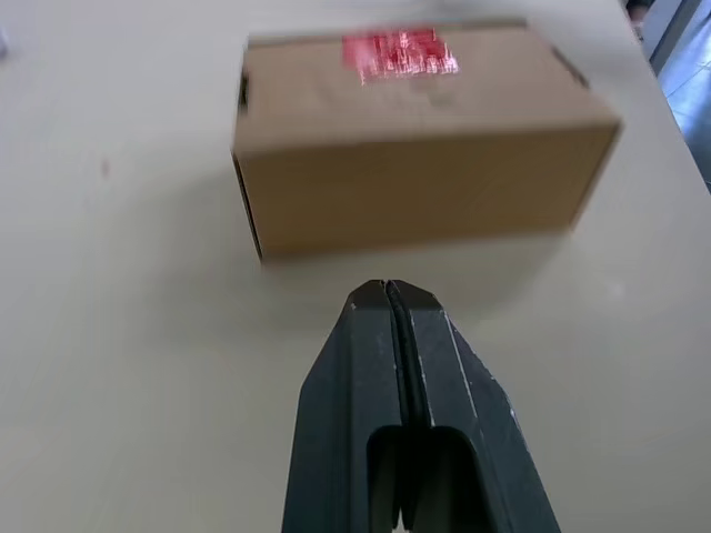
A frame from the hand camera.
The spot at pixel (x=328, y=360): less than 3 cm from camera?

No

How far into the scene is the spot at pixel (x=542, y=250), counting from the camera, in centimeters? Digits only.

20.3

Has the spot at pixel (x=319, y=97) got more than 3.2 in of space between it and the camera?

Yes

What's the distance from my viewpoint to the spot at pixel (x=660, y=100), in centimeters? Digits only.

29.9

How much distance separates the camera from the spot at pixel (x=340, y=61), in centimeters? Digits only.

20.4

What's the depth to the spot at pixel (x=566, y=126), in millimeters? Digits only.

167

